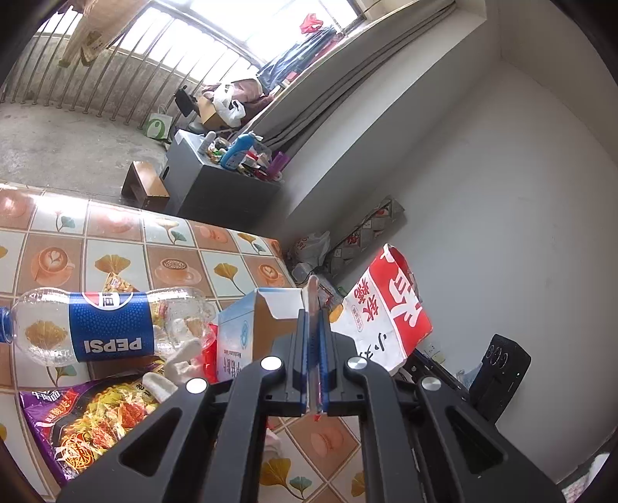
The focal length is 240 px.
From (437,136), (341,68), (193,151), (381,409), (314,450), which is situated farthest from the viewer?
(437,136)

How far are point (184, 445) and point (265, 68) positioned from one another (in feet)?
6.478

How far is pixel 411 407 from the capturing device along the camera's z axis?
2.39 inches

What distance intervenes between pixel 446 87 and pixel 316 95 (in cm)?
93.9

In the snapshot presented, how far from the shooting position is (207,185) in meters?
0.902

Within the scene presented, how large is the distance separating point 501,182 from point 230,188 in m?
1.731

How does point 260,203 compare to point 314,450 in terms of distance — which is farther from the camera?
point 260,203

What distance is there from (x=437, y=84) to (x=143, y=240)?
173.1 centimetres

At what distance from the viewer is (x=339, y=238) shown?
1749 mm

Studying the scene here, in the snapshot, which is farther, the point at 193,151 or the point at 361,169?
the point at 361,169

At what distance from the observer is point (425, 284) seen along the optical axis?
148.3 centimetres

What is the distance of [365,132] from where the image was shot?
1.141 meters

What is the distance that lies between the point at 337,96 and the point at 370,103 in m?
0.217

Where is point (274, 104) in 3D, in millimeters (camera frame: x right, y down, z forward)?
(-192, -866, 1101)

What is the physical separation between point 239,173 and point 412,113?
112.6cm

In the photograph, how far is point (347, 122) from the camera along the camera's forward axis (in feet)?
3.906

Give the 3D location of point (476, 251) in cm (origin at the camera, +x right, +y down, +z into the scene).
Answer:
(111.6, -6.0, 130.3)

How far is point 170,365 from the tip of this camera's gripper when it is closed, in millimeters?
137

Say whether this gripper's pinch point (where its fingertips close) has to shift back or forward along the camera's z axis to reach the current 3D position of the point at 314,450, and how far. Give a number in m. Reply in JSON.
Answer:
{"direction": "forward", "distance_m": 0.107}

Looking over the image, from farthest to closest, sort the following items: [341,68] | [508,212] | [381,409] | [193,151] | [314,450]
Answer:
[508,212]
[341,68]
[193,151]
[314,450]
[381,409]

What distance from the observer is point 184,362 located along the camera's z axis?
179 mm

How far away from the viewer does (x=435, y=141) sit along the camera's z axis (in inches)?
56.75

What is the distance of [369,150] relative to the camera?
4.219 feet

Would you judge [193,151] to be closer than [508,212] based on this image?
Yes

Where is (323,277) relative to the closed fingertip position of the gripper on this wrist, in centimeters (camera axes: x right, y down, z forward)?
(9.0, 7.4, 143.2)

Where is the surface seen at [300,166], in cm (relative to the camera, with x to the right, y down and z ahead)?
(-5.3, -56.9, 135.3)

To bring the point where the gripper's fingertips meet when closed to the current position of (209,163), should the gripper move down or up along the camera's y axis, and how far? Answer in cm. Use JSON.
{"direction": "up", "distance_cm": 42.8}
